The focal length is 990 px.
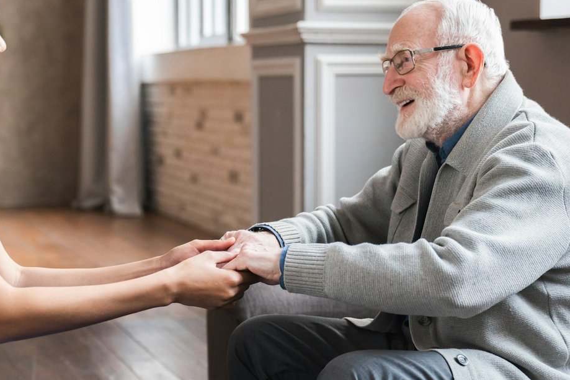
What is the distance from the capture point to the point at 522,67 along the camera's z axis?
10.7ft

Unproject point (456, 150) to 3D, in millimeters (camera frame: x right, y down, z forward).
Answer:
(317, -73, 1849)

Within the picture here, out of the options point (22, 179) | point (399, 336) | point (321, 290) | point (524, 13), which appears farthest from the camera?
point (22, 179)

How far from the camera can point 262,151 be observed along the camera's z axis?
12.9 feet

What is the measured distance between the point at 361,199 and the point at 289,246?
504 mm

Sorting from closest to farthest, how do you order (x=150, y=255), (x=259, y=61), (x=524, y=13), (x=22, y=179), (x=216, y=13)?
(x=524, y=13) → (x=259, y=61) → (x=150, y=255) → (x=216, y=13) → (x=22, y=179)

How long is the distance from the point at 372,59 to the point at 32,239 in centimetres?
341

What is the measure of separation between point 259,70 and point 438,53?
2019 millimetres

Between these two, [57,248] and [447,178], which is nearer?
[447,178]

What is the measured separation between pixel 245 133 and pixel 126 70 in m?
1.91

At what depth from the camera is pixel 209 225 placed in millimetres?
6573

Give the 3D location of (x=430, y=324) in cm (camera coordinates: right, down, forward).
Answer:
(26, 24, 179)

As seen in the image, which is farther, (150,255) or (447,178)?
(150,255)

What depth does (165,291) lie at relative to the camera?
5.16 feet

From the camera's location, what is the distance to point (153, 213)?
7.58m

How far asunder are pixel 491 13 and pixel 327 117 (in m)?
1.62

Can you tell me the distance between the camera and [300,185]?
11.8ft

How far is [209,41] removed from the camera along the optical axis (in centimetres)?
681

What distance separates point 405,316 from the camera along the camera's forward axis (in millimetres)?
1968

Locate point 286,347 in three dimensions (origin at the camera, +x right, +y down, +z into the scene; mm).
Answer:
(4, 309, 1937)

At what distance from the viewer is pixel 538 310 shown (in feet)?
5.56

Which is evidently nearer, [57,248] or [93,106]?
[57,248]

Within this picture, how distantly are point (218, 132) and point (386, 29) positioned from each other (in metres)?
2.99
